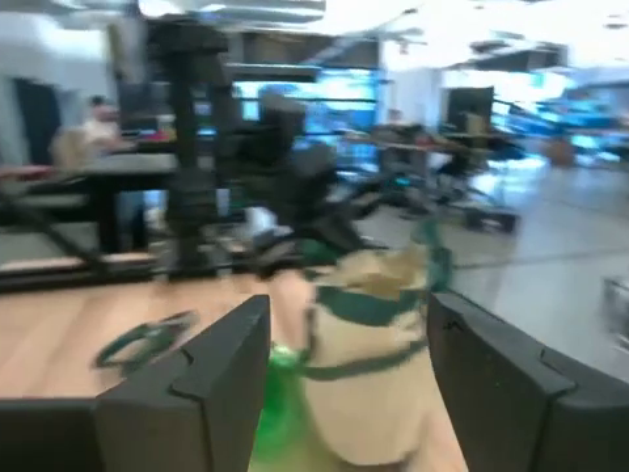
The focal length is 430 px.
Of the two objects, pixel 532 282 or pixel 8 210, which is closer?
pixel 8 210

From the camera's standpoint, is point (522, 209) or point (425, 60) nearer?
point (522, 209)

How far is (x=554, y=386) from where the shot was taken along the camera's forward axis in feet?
0.203

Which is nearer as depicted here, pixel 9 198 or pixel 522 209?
pixel 9 198

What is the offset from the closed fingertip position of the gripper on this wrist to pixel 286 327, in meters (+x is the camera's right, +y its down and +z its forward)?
(-0.047, 0.101, 0.453)

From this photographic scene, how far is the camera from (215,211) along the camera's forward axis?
2.365 feet

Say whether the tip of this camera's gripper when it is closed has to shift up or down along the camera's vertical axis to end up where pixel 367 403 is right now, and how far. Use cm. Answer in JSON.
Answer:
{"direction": "down", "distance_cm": 9.1}

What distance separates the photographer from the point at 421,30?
211.54 inches

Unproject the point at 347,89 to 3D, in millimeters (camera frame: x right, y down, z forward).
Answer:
(439, -1929, 5628)

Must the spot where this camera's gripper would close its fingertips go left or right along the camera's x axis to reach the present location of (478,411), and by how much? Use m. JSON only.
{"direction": "right", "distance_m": 0.021}

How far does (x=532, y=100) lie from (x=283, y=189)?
5.839m

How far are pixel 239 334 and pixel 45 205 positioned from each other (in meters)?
1.271

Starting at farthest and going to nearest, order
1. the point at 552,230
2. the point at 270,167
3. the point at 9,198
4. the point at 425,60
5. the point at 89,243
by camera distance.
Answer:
the point at 425,60 → the point at 552,230 → the point at 89,243 → the point at 9,198 → the point at 270,167

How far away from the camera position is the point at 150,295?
663mm

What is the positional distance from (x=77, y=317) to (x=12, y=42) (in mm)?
5125

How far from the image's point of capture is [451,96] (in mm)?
4608

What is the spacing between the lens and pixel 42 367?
46.5 centimetres

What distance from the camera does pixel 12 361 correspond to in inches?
18.92

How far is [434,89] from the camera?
5.557m

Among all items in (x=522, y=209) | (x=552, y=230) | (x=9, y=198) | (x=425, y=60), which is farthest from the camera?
(x=425, y=60)

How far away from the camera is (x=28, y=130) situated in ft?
14.906

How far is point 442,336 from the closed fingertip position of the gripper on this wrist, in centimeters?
2.3

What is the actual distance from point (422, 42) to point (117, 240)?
5252mm

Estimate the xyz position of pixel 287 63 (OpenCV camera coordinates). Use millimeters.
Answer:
(-352, -2248, 5553)

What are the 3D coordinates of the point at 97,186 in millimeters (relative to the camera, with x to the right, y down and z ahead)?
(-594, -134, 1158)

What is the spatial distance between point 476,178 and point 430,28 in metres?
2.037

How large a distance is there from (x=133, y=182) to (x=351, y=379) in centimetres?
106.2
